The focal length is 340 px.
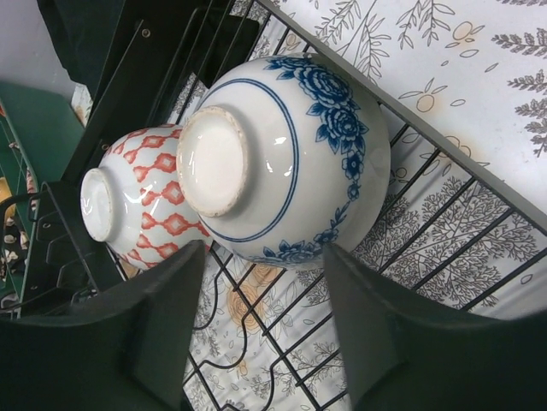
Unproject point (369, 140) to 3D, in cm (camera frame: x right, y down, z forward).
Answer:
(4.2, -2.8, 13.8)

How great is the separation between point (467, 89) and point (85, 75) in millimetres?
331

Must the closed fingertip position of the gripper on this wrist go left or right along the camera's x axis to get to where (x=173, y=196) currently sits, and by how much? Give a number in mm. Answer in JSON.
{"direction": "left", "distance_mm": 58}

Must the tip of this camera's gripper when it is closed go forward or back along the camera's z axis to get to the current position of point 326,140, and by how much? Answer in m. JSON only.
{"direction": "back", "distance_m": 0.020}

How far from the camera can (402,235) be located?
0.177 meters

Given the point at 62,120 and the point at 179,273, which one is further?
the point at 62,120

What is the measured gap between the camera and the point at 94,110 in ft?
0.805

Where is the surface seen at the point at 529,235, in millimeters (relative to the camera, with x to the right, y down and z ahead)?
(112, 12, 142)

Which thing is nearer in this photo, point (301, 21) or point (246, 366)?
point (301, 21)

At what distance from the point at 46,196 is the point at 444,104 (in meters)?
0.282

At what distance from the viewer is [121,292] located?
88 mm

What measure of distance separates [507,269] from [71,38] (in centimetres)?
40.8

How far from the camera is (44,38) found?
0.405 m

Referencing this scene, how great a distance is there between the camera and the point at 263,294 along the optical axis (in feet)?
0.801

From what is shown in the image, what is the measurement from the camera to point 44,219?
0.916 ft

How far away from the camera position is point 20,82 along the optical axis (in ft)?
1.393

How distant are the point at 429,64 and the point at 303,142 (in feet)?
0.279

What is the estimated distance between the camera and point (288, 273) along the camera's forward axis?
0.229 metres

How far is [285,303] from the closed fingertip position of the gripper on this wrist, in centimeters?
9.7

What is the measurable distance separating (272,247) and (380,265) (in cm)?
7.4

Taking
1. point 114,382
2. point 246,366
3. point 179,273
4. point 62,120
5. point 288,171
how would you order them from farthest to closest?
point 62,120
point 246,366
point 288,171
point 179,273
point 114,382

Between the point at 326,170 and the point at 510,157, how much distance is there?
0.276 ft

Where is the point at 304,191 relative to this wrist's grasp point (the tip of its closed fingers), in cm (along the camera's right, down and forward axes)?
(1.6, -2.5, -1.8)

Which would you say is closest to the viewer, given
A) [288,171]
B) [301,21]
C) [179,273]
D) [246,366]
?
[179,273]

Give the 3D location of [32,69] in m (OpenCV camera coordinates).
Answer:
(-0.302, -0.178, 0.426)

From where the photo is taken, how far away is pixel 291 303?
229 mm

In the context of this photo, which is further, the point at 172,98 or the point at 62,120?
the point at 62,120
